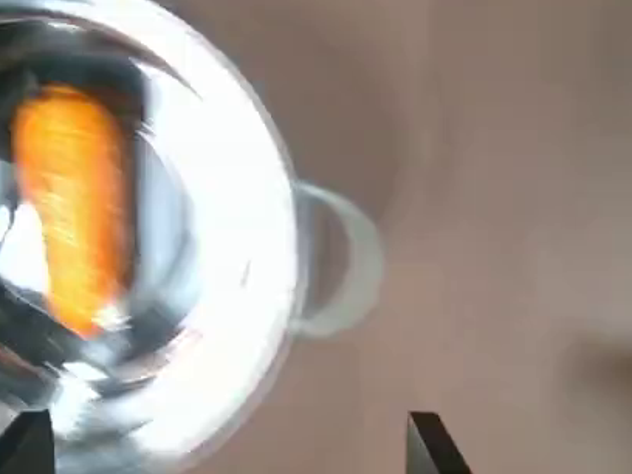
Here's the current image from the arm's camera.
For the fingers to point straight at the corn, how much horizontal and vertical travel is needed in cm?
Left 9.7cm, up 3.5cm
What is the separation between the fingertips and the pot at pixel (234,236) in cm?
19.5cm
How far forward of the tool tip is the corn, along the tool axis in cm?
17.3cm
